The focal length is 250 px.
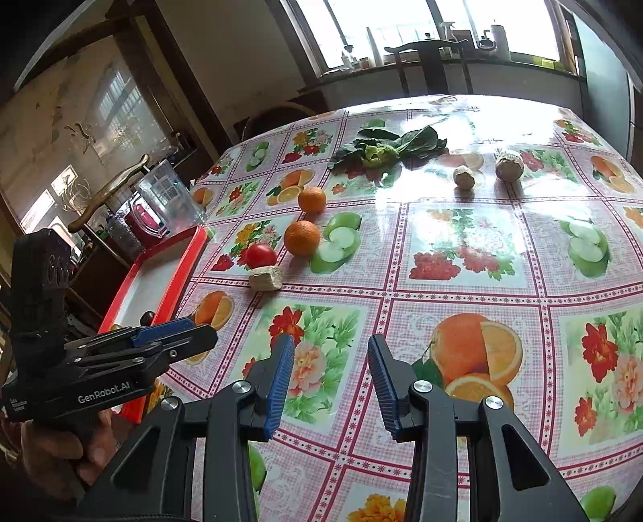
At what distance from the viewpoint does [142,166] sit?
2.362 ft

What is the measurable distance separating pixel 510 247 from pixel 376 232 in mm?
129

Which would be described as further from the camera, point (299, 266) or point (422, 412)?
point (299, 266)

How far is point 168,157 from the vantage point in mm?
1182

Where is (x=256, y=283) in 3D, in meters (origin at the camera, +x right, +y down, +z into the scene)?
(-0.067, 0.007, 0.226)

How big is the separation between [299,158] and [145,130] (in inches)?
62.18

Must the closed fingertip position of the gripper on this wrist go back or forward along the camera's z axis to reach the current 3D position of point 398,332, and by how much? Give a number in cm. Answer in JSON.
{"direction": "forward", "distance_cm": 3.6}

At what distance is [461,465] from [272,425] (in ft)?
0.367

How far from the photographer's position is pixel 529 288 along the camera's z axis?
0.140m

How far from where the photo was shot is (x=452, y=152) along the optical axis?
0.272 m

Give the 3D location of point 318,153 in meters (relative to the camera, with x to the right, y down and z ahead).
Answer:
(-0.017, -0.215, 0.394)

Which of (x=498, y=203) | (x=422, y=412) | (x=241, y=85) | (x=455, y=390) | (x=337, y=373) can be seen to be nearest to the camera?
(x=422, y=412)

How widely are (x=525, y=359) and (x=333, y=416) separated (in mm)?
130

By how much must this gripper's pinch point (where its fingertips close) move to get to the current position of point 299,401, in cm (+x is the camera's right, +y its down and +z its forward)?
(-2.1, 5.0, 2.5)

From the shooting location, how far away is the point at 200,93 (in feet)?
4.086

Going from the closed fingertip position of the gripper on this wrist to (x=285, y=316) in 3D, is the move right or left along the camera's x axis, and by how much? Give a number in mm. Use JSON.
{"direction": "left", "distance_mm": 38}

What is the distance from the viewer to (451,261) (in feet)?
0.605

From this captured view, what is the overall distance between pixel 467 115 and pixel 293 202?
0.329m

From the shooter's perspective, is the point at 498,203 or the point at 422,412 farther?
the point at 498,203

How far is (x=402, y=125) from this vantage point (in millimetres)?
346

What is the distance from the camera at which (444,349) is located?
143 mm

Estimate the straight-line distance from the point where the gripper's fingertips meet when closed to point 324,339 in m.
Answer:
0.053

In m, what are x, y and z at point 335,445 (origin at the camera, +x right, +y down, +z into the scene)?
(0.005, 0.104, 0.127)

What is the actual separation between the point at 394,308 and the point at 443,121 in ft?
1.105

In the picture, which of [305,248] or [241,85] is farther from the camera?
[241,85]

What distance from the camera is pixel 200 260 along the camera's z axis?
333 mm

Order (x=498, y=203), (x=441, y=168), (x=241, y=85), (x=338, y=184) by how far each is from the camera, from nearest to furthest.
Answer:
1. (x=498, y=203)
2. (x=441, y=168)
3. (x=338, y=184)
4. (x=241, y=85)
